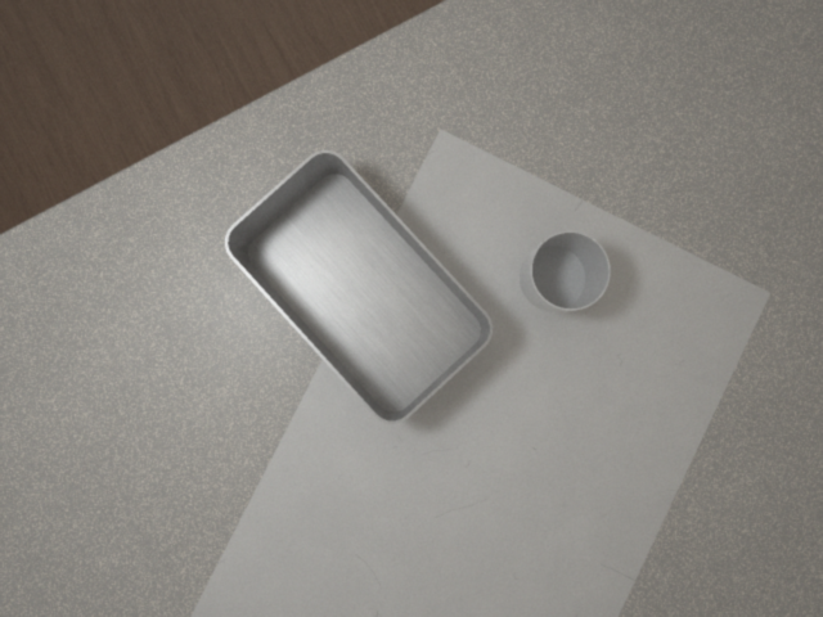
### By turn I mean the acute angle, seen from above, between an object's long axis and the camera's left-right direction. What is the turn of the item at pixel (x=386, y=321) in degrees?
47°

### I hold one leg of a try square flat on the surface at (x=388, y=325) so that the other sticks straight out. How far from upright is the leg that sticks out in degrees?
0°

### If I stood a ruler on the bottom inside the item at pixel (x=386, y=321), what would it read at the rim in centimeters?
5.0 cm

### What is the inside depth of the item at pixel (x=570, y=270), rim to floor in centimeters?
4.7 cm

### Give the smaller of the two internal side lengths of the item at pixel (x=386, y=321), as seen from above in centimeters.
9.9 cm

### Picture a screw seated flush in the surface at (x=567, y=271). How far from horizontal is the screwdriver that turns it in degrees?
90°

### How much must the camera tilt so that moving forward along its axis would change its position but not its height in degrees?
87°

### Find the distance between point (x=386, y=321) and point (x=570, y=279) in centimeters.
14.5 cm

